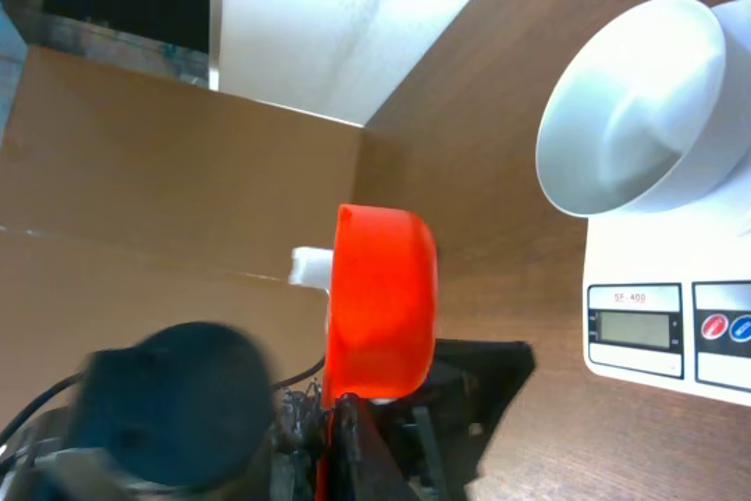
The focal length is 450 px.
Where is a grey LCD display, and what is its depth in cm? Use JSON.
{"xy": [623, 327], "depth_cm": 29.5}
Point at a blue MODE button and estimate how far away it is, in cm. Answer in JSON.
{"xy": [744, 326], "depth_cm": 22.8}
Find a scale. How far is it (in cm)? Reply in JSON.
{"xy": [683, 263], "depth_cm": 26.0}
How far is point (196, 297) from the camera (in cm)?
96.9
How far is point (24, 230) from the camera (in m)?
0.92
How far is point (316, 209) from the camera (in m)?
1.06
